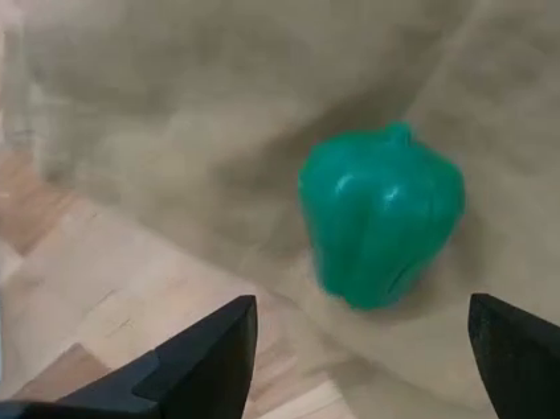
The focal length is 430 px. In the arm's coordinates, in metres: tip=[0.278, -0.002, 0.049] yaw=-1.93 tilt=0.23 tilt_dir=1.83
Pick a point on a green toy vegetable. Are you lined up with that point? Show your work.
Green toy vegetable: pixel (379, 185)
Where the gripper would land: (375, 274)
Gap right in the image ≈ 0.000 m
Gap up in the image ≈ 0.027 m
Image right, in the arm's axes = (cos(yaw), sin(yaw)) = (cos(-1.93), sin(-1.93)) = (-0.352, -0.936)
Image up, in the arm's axes = (-sin(yaw), cos(yaw)) = (0.936, -0.352)
Move = gap right · image right + gap up · image up = 0.000 · (-0.352, -0.936) + 0.027 · (0.936, -0.352) = (0.025, -0.010) m
Goal = tip + move = (0.278, -0.002) + (0.025, -0.010) = (0.303, -0.012) m
Distance to move = √(0.025² + (-0.010)²) = 0.027 m
Lined up (within 0.02 m)? 0.027 ≥ 0.02, so no
